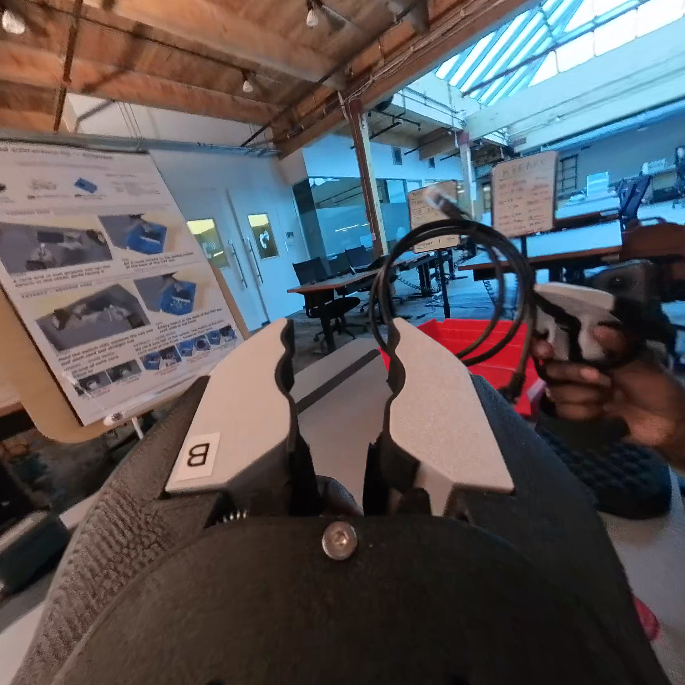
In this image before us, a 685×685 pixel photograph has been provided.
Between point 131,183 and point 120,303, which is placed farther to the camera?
point 131,183

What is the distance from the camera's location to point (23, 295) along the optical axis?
0.40 metres

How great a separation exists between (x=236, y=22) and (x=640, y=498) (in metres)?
4.51

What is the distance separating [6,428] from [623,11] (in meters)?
7.52

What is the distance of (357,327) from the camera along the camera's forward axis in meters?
3.77

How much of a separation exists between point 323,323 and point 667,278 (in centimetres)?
239.0

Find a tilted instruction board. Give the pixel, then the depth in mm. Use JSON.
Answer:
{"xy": [96, 274], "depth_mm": 460}

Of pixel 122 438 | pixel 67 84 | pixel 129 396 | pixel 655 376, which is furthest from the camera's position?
pixel 67 84

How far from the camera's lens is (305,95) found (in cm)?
380.6

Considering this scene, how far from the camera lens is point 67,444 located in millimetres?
2416

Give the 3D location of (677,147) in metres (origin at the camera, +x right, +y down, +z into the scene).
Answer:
(5.154, -2.993, 4.419)

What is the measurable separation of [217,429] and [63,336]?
1.677 feet

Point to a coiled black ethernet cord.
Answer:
[452, 293]

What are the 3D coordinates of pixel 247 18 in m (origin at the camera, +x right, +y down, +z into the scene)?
(-0.988, -3.361, 2.977)

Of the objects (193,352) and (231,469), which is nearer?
(231,469)

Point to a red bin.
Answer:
(482, 344)

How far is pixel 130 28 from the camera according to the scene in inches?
109.66

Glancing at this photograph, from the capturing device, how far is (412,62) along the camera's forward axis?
11.971 feet

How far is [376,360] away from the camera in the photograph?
825 millimetres

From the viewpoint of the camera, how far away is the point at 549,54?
15.391ft
